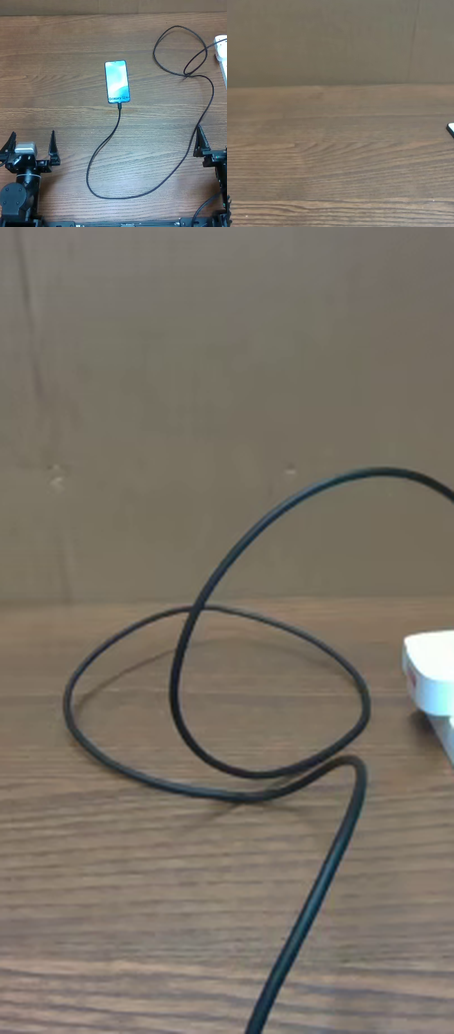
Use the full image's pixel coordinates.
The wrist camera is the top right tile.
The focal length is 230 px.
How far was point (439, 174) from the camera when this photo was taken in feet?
1.082

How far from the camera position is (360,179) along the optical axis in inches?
12.85

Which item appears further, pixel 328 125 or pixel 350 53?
pixel 350 53

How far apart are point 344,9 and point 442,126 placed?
331 millimetres

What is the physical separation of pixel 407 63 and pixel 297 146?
1.174 ft

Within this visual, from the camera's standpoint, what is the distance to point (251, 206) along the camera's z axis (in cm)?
29.3

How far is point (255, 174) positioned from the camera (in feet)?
1.125

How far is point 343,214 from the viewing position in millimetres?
280

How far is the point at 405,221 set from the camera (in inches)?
10.62

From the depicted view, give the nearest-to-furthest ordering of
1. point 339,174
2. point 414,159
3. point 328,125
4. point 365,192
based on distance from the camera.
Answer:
point 365,192
point 339,174
point 414,159
point 328,125

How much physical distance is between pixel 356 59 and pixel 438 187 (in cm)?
37.6

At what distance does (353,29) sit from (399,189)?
1.271 ft

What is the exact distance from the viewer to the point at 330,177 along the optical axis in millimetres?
332

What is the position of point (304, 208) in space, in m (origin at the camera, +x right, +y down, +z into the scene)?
(-0.045, 0.118, 0.289)

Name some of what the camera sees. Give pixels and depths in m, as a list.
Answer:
- brown cardboard wall (325, 29): 0.555 m

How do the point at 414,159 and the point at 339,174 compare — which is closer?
the point at 339,174

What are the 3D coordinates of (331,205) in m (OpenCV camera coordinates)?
(-0.011, 0.115, 0.292)

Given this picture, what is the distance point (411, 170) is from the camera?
340 mm
